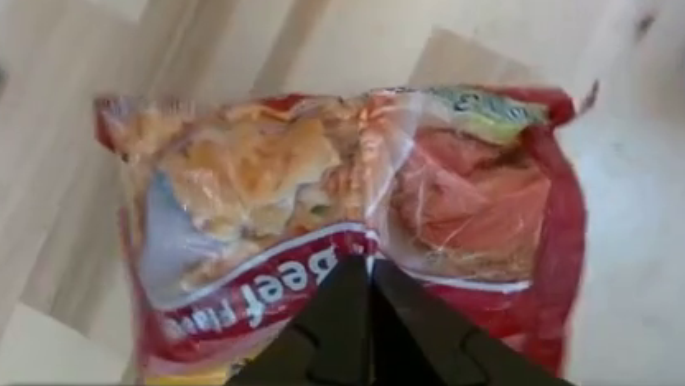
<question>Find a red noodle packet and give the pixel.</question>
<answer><343, 226></answer>
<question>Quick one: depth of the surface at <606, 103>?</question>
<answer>16.2 cm.</answer>
